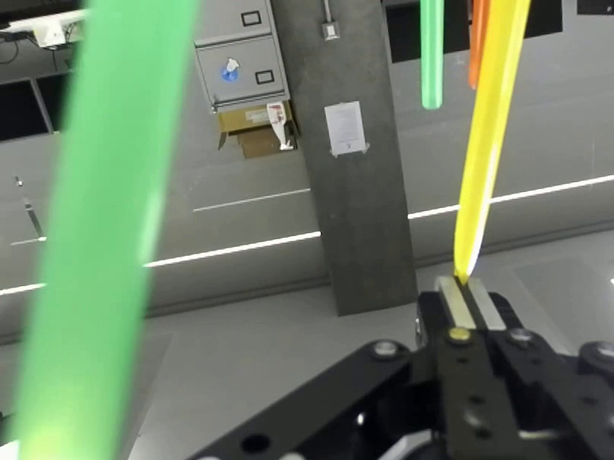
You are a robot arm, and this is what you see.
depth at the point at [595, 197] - 3.66 meters
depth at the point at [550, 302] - 2.66 meters
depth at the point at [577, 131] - 3.49 meters
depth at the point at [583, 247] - 3.30 meters
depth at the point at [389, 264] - 3.41 meters
